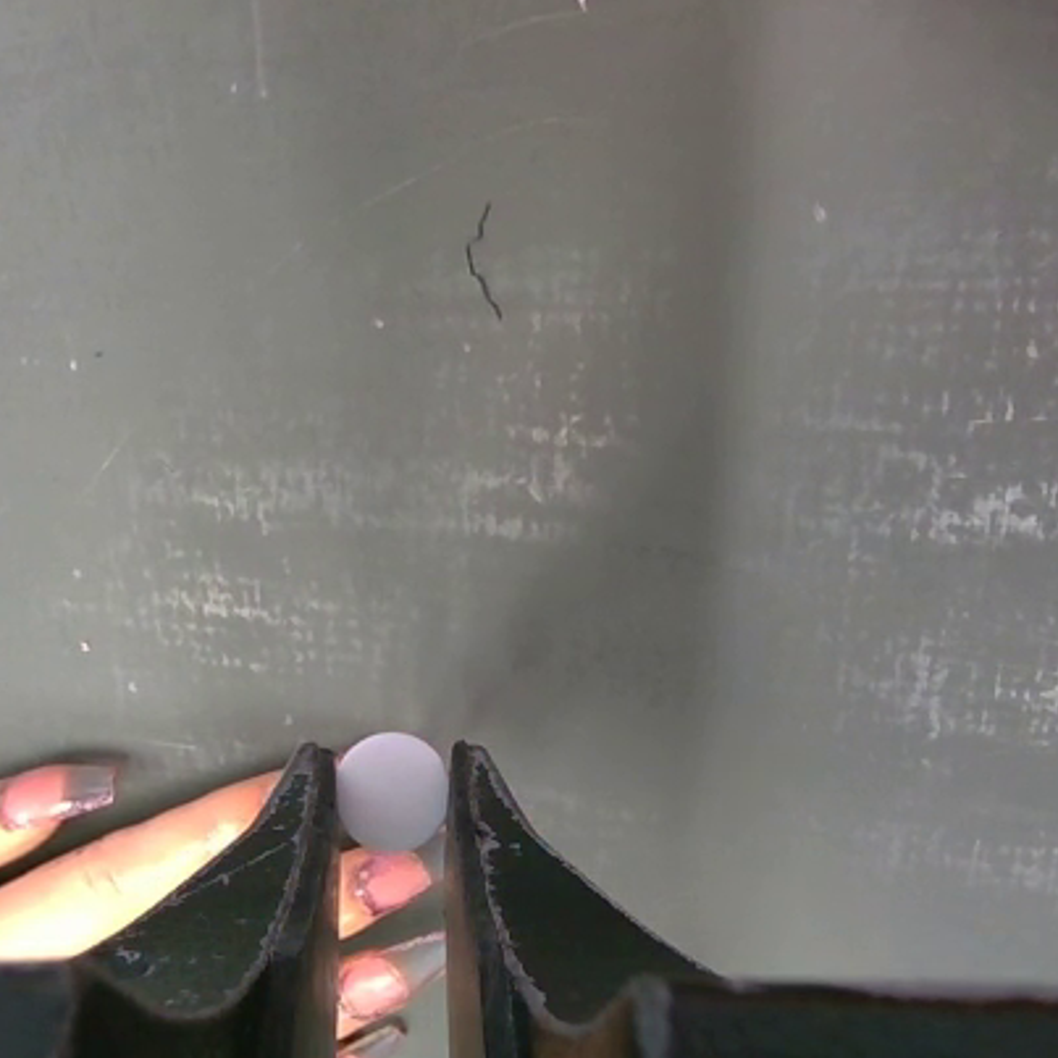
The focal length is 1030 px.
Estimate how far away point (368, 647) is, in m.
0.178
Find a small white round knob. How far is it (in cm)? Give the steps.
Pixel: (389, 778)
Edges: (392, 733), (392, 849)
Apparent size = 849 − 733 = 116 px
Actual size ≈ 1.5 cm
Depth = focal length × actual size / apparent size = 1030 × 1.5 / 116 = 13.3 cm
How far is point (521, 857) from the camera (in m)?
0.101
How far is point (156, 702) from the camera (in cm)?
19.6
